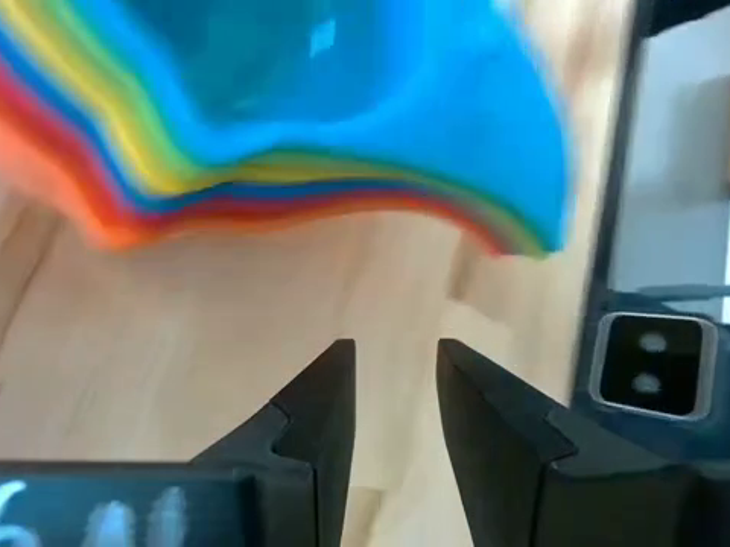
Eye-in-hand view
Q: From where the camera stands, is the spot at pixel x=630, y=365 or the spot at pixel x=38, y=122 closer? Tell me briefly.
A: The nearer one is the spot at pixel x=38, y=122.
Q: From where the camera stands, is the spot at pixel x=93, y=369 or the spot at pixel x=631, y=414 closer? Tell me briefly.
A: The nearer one is the spot at pixel x=93, y=369.
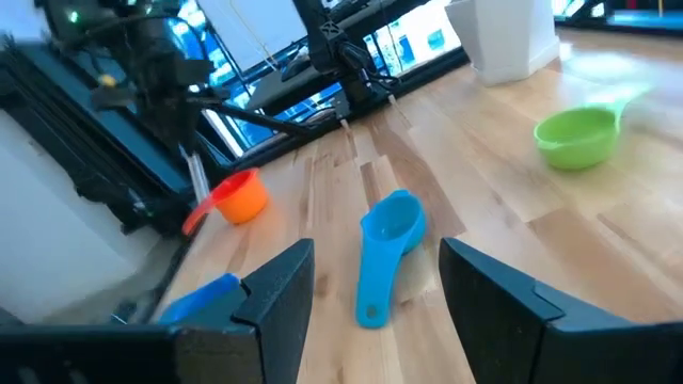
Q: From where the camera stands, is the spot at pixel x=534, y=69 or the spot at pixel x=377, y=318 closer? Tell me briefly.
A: The nearer one is the spot at pixel x=377, y=318.
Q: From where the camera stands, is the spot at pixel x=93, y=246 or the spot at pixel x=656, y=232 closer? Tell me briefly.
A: The nearer one is the spot at pixel x=656, y=232.
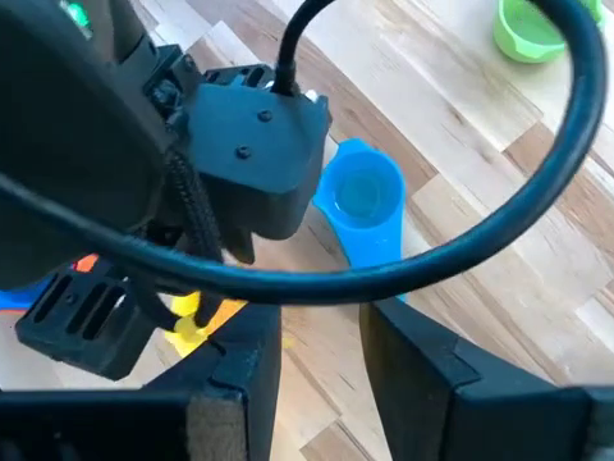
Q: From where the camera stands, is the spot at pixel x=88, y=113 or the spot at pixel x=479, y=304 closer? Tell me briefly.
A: The nearer one is the spot at pixel x=88, y=113.
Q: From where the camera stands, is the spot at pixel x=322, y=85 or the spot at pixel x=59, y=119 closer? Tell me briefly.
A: The nearer one is the spot at pixel x=59, y=119.
